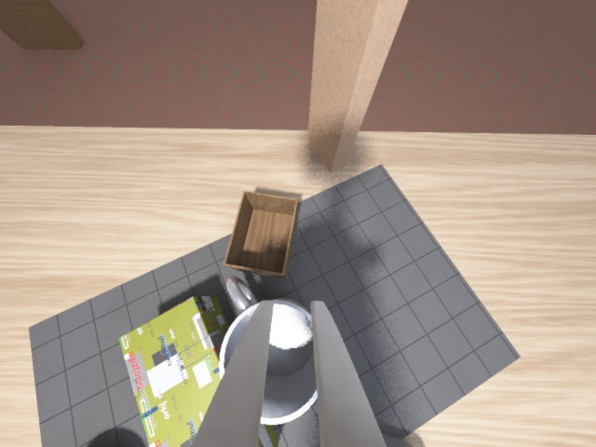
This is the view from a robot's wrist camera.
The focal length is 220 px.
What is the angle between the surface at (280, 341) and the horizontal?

Approximately 0 degrees.

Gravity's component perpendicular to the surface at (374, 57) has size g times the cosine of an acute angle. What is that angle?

Approximately 90 degrees.

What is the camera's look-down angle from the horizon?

Approximately 72 degrees.

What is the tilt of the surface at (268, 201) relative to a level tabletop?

Approximately 90 degrees.

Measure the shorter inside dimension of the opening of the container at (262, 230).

Approximately 5.6 cm.

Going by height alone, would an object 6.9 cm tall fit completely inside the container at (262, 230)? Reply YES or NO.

NO.

